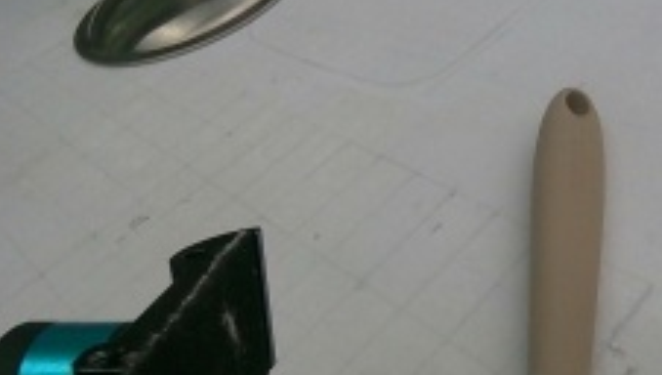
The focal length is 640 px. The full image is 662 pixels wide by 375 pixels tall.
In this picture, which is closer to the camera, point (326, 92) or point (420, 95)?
point (420, 95)

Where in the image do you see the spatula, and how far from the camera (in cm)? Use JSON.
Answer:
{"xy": [563, 329], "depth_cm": 16.0}

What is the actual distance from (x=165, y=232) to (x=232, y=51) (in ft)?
0.433

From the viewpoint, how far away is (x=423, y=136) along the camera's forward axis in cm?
25.3

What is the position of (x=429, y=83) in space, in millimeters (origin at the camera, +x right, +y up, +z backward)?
(43, 45, -278)

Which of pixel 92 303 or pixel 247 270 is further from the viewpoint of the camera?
pixel 92 303

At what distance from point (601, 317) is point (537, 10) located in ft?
0.569

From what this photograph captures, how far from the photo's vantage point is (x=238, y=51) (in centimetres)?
35.7

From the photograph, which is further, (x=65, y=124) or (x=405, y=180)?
(x=65, y=124)

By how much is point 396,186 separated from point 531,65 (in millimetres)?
83

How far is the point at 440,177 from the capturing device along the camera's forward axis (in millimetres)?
232

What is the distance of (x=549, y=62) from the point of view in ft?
0.855

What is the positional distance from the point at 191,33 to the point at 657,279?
0.964 ft

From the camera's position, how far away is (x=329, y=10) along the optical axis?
14.08 inches

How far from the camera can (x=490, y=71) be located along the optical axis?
0.270 meters

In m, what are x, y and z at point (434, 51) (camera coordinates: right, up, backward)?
(0.048, 0.063, -0.295)

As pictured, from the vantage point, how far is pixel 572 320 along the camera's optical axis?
0.161 m

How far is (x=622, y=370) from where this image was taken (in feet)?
0.506
